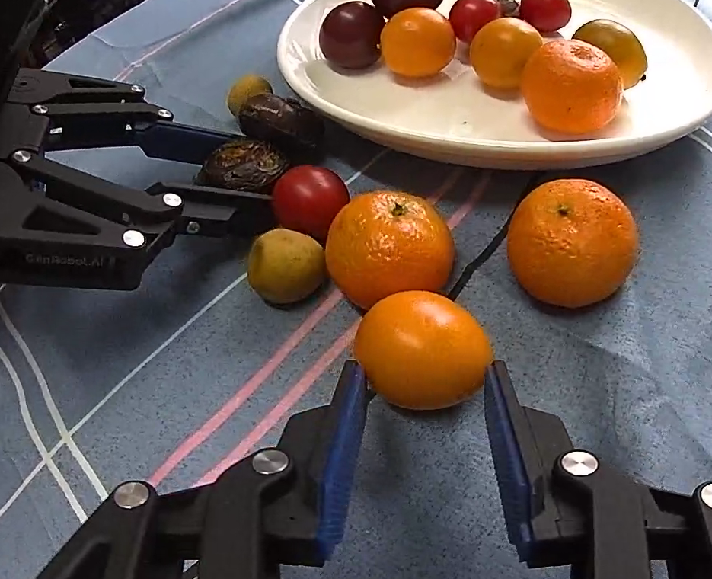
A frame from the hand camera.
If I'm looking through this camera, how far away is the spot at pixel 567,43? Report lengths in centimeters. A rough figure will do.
17cm

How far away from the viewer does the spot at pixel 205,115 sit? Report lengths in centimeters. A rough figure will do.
26cm

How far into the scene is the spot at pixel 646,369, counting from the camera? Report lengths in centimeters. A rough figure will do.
12cm

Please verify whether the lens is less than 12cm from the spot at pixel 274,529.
yes

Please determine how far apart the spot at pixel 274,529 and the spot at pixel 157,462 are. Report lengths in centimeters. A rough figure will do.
9cm

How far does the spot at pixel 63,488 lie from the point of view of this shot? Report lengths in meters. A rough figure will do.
0.14m

